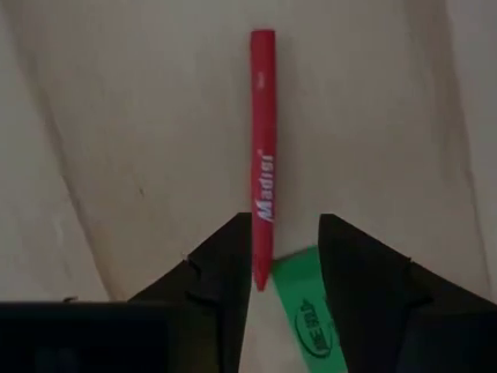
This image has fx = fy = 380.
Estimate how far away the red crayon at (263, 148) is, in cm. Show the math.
Real size ≈ 9.0 cm
Opposite edges: (263, 29), (263, 289)
Size in pixels = 289 - 29 = 260 px
Distance = focal length × real size / size in pixels = 380 × 9.0 / 260 = 13.2 cm
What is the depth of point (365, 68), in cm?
12.8
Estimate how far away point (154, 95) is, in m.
0.13
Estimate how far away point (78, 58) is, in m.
0.12
